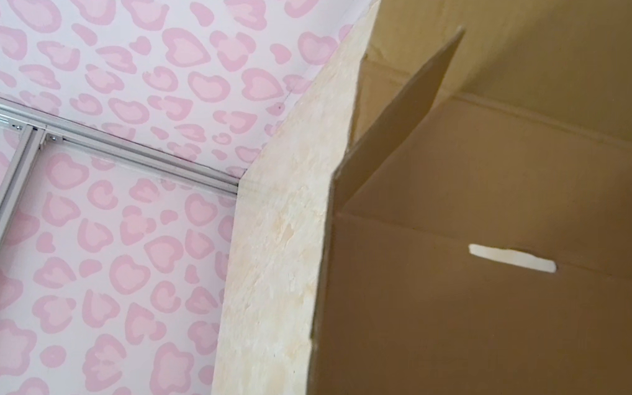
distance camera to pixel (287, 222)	58.1 cm
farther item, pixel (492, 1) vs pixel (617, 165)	pixel (617, 165)
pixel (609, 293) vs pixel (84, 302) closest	pixel (609, 293)
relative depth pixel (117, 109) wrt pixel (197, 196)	-13.6 cm
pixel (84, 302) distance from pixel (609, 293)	77.8 cm
